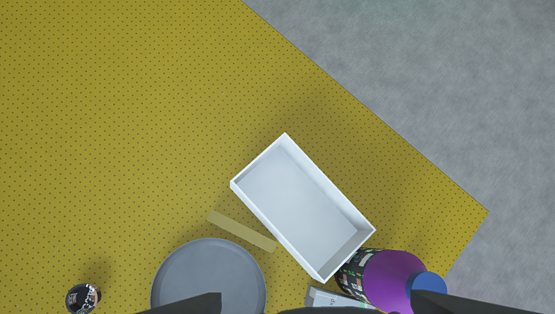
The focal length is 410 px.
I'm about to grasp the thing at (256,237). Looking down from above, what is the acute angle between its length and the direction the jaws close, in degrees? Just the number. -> 28
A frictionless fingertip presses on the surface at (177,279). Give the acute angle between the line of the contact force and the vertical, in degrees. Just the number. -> 0
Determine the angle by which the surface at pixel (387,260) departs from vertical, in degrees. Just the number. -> 24
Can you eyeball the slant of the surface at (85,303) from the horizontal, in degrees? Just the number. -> 0
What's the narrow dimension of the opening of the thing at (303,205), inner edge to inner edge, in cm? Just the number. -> 8
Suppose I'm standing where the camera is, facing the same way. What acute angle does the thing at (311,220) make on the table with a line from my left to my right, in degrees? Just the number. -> 47
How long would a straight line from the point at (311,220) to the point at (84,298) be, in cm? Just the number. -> 28
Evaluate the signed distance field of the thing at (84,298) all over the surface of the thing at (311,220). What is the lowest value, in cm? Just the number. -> 19
